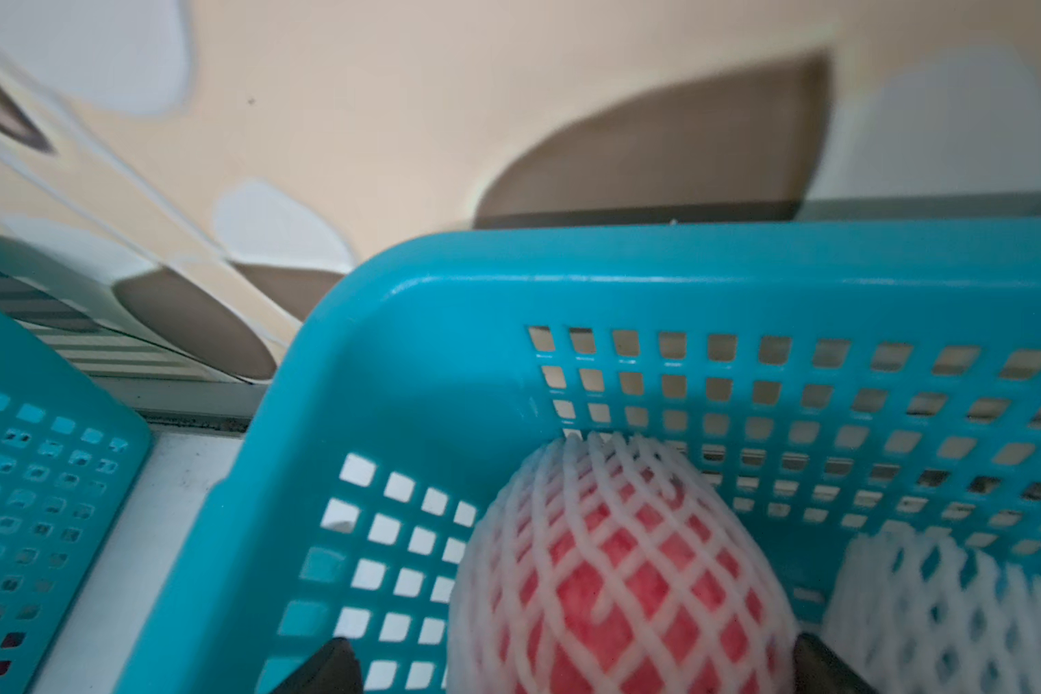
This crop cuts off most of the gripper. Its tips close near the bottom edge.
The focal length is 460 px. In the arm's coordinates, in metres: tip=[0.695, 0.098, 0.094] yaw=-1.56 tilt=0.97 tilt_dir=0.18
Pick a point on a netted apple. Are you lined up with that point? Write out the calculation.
Netted apple: at (605, 604)
Where the gripper would land if lowered vertically: (565, 665)
Gap right in the image: about 0.010 m
Gap up in the image: about 0.010 m
Image right, in the arm's axes = (cos(yaw), sin(yaw)) = (cos(-1.56), sin(-1.56)) = (0.011, -1.000)
Image up, in the arm's axes = (-sin(yaw), cos(yaw)) = (1.000, 0.011)
Move = gap right * image right + gap up * image up = 0.010 * (0.011, -1.000) + 0.010 * (1.000, 0.011) = (0.010, -0.010) m
Target = tip + move = (0.695, 0.098) + (0.010, -0.010) = (0.705, 0.088) m
Distance to move = sqrt(0.010^2 + (-0.010)^2) = 0.014 m
Lined up (within 0.02 m)? 0.014 < 0.02, so yes
